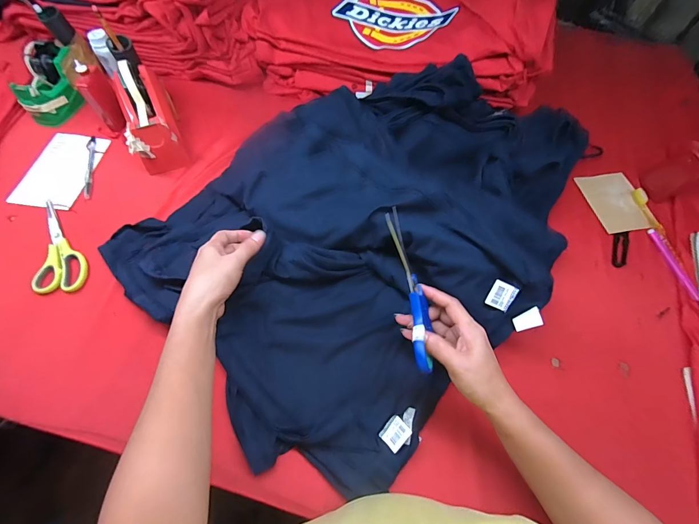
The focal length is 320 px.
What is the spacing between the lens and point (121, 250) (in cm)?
50.4

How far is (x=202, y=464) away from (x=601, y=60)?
1043 millimetres

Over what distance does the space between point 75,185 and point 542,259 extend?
776 mm

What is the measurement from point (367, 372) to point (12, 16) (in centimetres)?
104.1

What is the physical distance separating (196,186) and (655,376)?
779 millimetres

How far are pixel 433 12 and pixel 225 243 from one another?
603 mm

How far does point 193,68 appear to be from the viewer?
0.685 metres

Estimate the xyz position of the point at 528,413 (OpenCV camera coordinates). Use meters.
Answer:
(0.184, 0.156, 0.330)

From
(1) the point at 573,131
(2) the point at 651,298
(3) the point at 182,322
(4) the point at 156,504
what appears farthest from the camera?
(1) the point at 573,131

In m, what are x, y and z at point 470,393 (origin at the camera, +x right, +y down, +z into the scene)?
(0.123, 0.135, 0.327)

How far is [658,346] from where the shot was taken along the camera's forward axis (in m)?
0.474

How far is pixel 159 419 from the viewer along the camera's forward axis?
287 millimetres

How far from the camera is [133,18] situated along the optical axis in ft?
2.095

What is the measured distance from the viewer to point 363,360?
1.463 ft

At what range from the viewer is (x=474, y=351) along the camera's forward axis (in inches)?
12.97

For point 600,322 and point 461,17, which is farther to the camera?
point 461,17

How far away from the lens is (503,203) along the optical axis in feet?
1.531

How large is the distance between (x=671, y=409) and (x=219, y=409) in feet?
1.992

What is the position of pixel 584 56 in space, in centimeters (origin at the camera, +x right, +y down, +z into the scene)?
(52.4, -45.9, 71.8)

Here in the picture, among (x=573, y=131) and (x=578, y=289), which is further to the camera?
(x=573, y=131)

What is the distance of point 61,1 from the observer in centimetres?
64.5

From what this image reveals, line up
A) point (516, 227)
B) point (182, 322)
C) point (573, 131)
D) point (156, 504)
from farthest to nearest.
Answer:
point (573, 131) > point (516, 227) > point (182, 322) > point (156, 504)

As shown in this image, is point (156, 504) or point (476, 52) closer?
point (156, 504)
